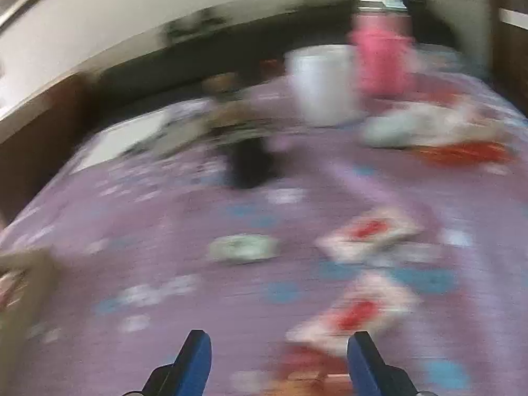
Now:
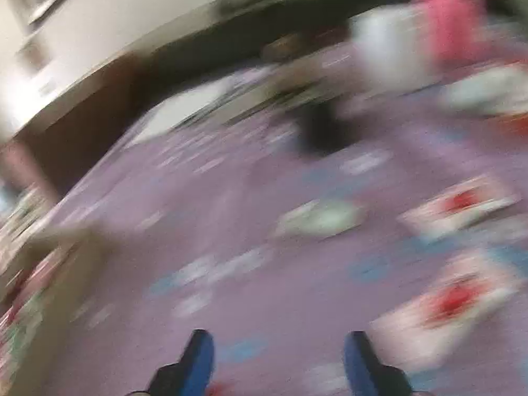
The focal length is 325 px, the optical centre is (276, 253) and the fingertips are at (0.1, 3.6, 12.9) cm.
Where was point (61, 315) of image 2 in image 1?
[17, 335]
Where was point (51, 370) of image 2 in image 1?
[10, 387]
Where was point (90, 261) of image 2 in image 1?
[42, 283]
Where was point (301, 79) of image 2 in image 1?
[234, 119]
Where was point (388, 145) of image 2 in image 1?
[311, 177]
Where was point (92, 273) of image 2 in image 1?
[44, 295]
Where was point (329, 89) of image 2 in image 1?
[260, 125]
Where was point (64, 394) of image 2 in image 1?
out of view
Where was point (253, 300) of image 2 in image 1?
[187, 318]
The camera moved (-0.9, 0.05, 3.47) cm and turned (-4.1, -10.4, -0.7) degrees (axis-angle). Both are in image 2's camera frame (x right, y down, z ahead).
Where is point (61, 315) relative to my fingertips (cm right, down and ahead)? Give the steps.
Match in image 1: (17, 335)
Lens distortion: too large to triangulate
Estimated depth ≈ 26.2 cm
Right of the camera ≈ -20.8 cm
Down from the camera ≈ 6.1 cm
From the fingertips = (right, down, depth) − fingertips = (-20.8, 6.1, 26.2) − (0.1, 3.6, 12.9) = (-20.9, 2.5, 13.3) cm
Would closing now pinch that exact spot? no
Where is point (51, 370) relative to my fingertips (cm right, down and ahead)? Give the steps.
Match in image 1: (10, 387)
Lens distortion: too large to triangulate
Estimated depth ≈ 23.7 cm
Right of the camera ≈ -21.0 cm
Down from the camera ≈ 11.0 cm
From the fingertips = (right, down, depth) − fingertips = (-21.0, 11.0, 23.7) − (0.1, 3.6, 12.9) = (-21.1, 7.4, 10.8) cm
Would closing now pinch that exact spot? no
